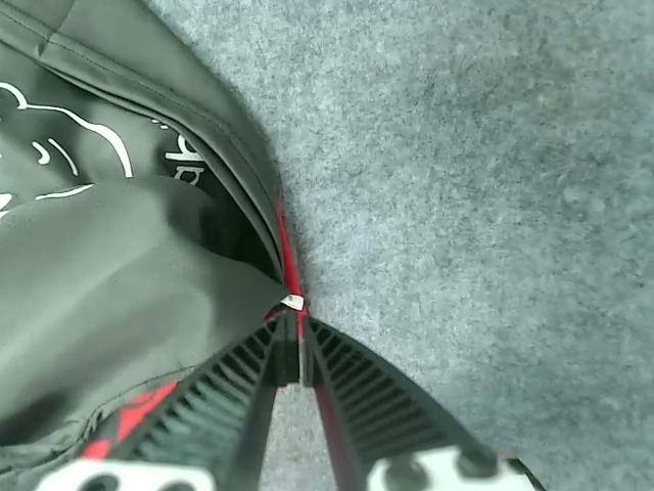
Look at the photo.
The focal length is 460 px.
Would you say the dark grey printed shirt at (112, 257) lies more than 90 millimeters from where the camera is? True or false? true
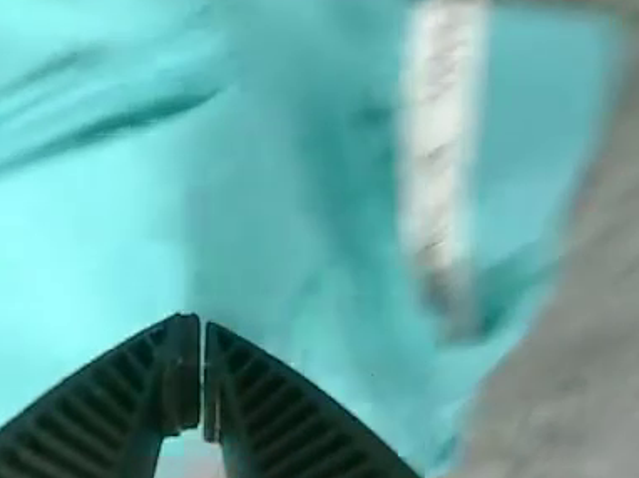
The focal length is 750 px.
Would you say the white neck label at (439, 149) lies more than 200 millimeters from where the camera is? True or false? false
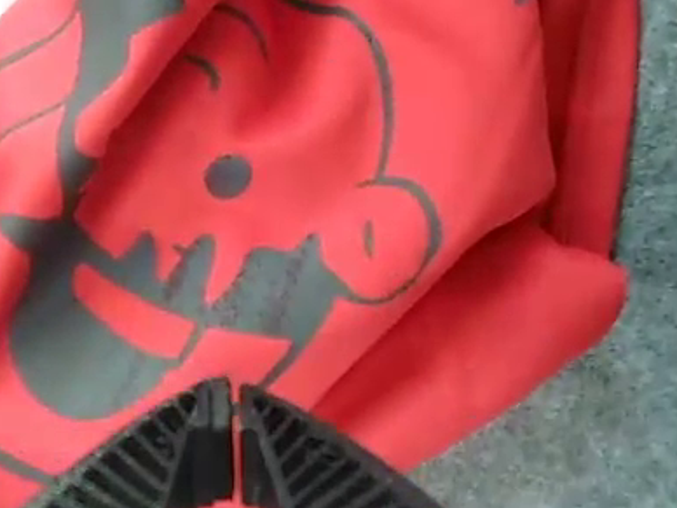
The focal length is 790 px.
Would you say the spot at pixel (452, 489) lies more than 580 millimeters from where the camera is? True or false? false
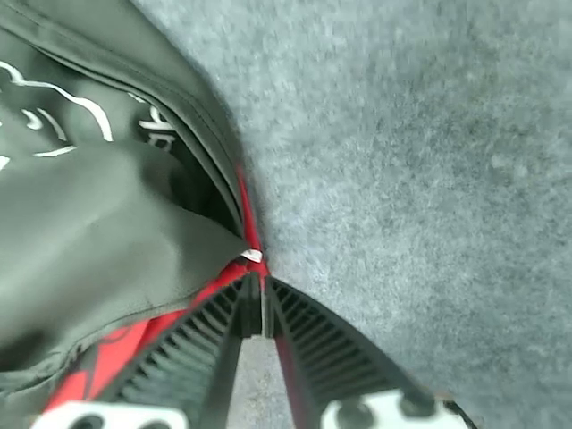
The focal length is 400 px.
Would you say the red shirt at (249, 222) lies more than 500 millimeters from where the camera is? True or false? false
